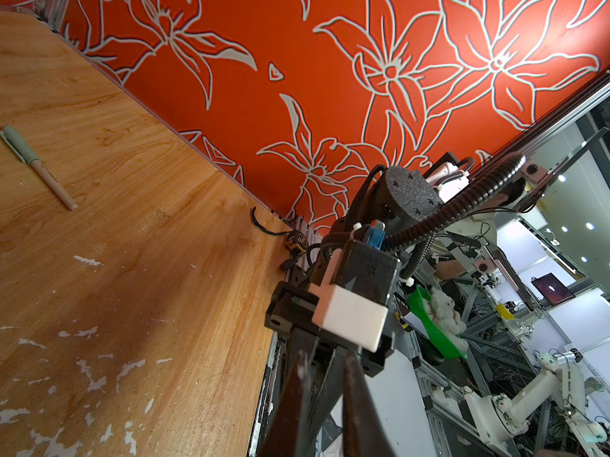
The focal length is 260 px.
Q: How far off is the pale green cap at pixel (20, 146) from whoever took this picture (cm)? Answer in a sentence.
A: The distance between the lens and the pale green cap at pixel (20, 146) is 37 cm.
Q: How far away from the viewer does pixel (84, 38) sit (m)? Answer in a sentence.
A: Seen from the camera, pixel (84, 38) lies at a depth of 0.63 m.
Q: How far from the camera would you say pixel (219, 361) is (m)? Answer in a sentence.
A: From where the picture was taken, pixel (219, 361) is about 0.39 m away.
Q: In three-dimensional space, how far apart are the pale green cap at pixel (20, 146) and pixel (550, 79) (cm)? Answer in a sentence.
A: The actual distance between the pale green cap at pixel (20, 146) and pixel (550, 79) is close to 101 cm.
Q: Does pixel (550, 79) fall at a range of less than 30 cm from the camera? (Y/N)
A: N
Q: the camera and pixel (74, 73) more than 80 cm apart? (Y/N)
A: N
